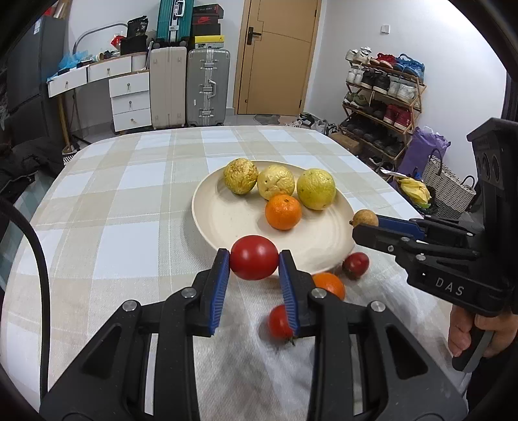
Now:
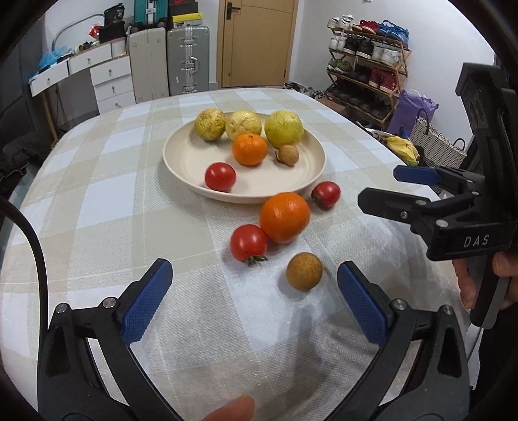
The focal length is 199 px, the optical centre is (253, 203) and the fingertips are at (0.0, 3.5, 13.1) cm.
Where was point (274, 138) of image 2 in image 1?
[307, 200]
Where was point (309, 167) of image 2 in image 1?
[340, 232]
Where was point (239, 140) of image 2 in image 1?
[274, 203]
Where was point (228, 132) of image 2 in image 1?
[260, 188]
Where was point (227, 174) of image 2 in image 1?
[267, 256]
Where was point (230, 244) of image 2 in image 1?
[269, 325]
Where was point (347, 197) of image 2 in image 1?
[373, 265]
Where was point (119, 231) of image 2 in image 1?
[143, 291]
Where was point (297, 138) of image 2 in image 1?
[330, 201]
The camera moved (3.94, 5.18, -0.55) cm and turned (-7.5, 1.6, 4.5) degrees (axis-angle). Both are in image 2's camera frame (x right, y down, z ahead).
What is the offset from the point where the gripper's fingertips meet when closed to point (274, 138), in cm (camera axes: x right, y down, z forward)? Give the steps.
Same point in image 1: (307, 200)
Lens distortion: small
With the camera's turn undone = (307, 200) rotated by (7.5, -1.6, -4.5) degrees = (300, 170)
Shift in y = 170 − 138 = 32 px
Pixels from centre = 170 − 203 = -33 px
Depth = (focal length × move down − pixels from centre × move ahead) ÷ shift = (199 × 5.18 − (-33) × (-0.55)) ÷ 32 = (1030.82 − 18.15) ÷ 32 = 1012.67 ÷ 32 = 31.6 cm
Right of the camera ≈ 3.3 cm
Down from the camera ≈ -10.6 cm
Offset = (right, down, depth) − fingertips = (3.3, -10.6, 31.6) − (0.0, 3.5, 13.1) = (3.3, -14.1, 18.5) cm
If I closed now, would that point be between the fingertips? no
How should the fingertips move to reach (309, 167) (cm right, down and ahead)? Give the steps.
Same point in image 1: (340, 232)
Lens distortion: too large to triangulate
Depth by eye ≈ 28.9 cm
Right of the camera ≈ 8.5 cm
Down from the camera ≈ -5.4 cm
Offset = (right, down, depth) − fingertips = (8.5, -5.4, 28.9) − (0.0, 3.5, 13.1) = (8.5, -8.9, 15.8) cm
If I closed now, would that point be between the fingertips? no
